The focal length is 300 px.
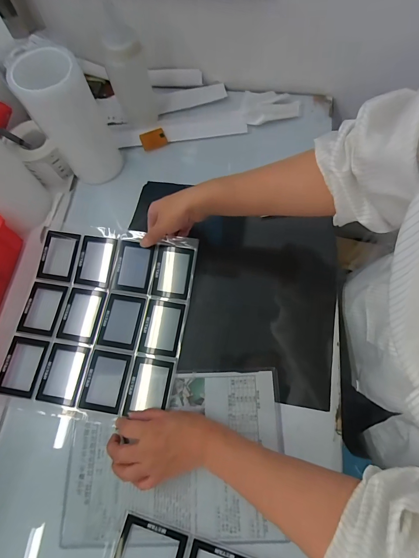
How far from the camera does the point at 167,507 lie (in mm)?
418

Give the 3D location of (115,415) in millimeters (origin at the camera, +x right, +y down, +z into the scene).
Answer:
(-139, 203, 453)

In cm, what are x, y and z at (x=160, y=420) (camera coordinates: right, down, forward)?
(-6.5, 18.9, 40.8)

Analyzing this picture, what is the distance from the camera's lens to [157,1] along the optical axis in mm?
516

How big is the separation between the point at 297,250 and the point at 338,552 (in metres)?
0.510

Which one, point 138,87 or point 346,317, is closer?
point 346,317

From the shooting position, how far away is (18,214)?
58.4cm

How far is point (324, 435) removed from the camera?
434mm

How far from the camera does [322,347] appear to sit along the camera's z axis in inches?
23.83

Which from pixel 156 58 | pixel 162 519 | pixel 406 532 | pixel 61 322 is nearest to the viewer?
pixel 406 532

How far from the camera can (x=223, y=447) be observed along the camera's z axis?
1.206ft

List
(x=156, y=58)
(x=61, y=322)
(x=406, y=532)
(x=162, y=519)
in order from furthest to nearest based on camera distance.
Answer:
(x=156, y=58) > (x=61, y=322) > (x=162, y=519) > (x=406, y=532)

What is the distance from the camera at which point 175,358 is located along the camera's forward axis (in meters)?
0.472

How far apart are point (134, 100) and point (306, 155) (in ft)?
1.489

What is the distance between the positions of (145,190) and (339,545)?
0.569 m

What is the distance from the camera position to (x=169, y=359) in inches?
18.59

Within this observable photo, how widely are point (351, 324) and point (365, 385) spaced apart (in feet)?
0.317

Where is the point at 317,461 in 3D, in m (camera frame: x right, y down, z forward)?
(0.152, 0.256, 0.424)

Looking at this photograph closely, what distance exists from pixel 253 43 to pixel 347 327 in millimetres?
571

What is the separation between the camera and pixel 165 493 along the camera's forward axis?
0.426 meters

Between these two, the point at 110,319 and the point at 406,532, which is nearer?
the point at 406,532

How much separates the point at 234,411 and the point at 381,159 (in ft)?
1.237

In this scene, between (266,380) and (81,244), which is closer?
(266,380)
